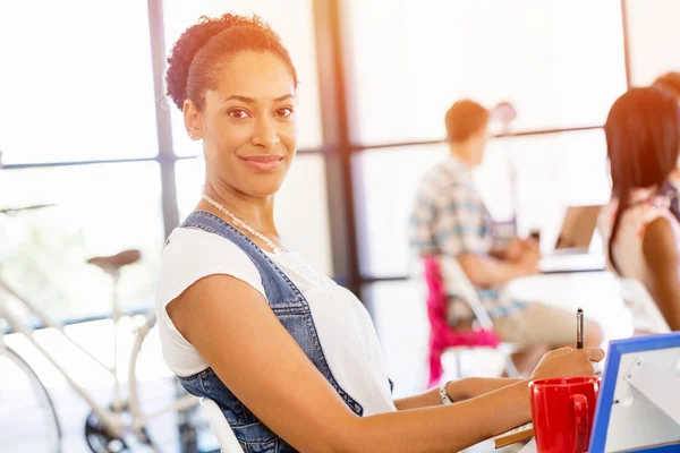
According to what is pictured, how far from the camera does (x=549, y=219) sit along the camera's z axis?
15.7 ft

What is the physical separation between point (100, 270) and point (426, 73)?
1.91 m

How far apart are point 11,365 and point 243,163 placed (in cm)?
272

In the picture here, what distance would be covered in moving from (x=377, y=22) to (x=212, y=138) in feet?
12.5

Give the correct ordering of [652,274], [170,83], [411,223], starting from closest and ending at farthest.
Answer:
1. [170,83]
2. [652,274]
3. [411,223]

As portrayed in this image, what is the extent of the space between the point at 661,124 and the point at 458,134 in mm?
1104

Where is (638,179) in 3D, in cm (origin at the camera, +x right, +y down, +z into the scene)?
(92, -15, 315)

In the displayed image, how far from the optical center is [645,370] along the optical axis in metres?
0.93

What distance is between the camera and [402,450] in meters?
1.20

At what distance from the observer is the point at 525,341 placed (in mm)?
3953

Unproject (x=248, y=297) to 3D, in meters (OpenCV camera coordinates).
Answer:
(-0.11, 0.09, 1.26)

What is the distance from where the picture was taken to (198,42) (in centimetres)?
152

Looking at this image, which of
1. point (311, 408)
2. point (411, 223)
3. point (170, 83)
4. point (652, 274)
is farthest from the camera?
point (411, 223)

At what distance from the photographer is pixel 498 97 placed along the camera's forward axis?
4.84 meters

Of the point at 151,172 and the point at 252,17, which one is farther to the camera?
the point at 151,172

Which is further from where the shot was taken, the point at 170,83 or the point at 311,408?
the point at 170,83

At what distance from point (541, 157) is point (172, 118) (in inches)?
67.8

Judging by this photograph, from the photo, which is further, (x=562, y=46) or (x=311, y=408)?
(x=562, y=46)

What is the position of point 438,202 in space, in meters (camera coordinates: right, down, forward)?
(0.38, -0.09, 3.92)

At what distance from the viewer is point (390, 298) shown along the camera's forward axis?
5.27 meters

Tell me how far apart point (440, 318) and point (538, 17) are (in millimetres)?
1564

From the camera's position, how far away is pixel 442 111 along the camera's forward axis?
5.05 metres

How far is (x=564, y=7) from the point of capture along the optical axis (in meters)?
4.60
